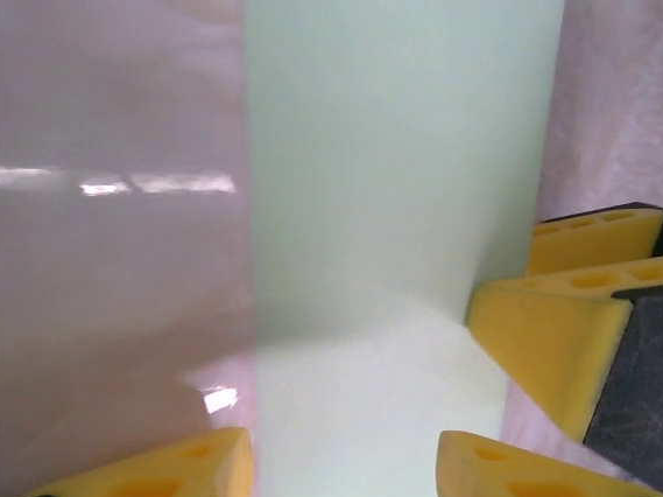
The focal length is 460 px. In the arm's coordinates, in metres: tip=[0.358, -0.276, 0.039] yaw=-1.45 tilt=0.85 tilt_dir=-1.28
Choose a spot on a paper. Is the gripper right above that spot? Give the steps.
Paper: at (396, 210)
Going straight down, the gripper lands at: (275, 409)
Offset right in the image ~ 0.039 m
Offset up in the image ~ 0.042 m
Image right, in the arm's axes = (cos(yaw), sin(yaw)) = (cos(-1.45), sin(-1.45)) = (0.121, -0.993)
Image up, in the arm's axes = (-sin(yaw), cos(yaw)) = (0.993, 0.121)
Move = offset right * image right + offset up * image up = 0.039 * (0.121, -0.993) + 0.042 * (0.993, 0.121) = (0.046, -0.034) m
Target = tip + move = (0.358, -0.276) + (0.046, -0.034) = (0.404, -0.310) m
Length of the move = sqrt(0.046**2 + (-0.034)**2) = 0.057 m
Lined up (within 0.02 m)? 0.057 >= 0.02, so no
